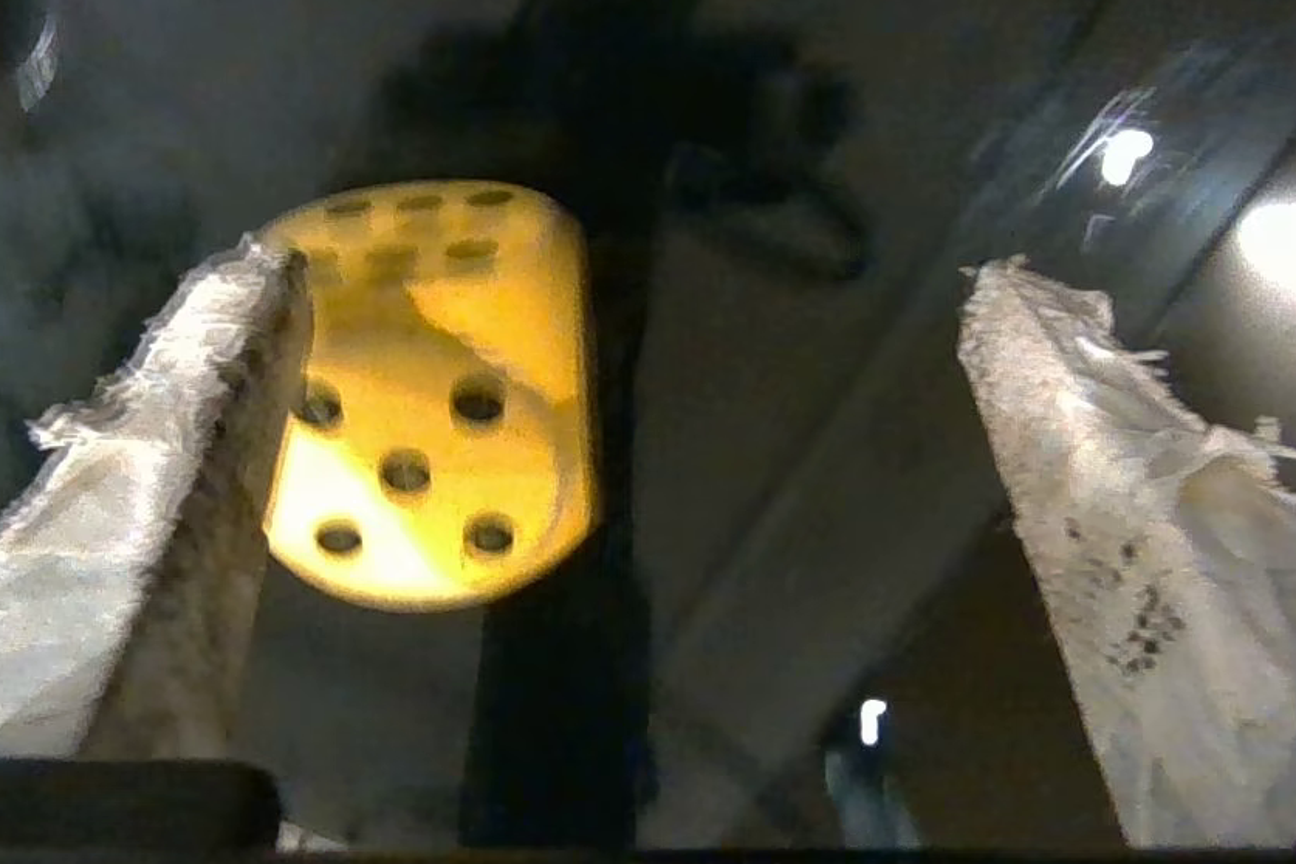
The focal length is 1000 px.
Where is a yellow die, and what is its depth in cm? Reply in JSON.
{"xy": [432, 397], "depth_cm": 14.7}
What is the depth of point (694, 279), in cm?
18.4
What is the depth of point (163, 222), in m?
0.18
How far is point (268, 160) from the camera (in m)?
0.18
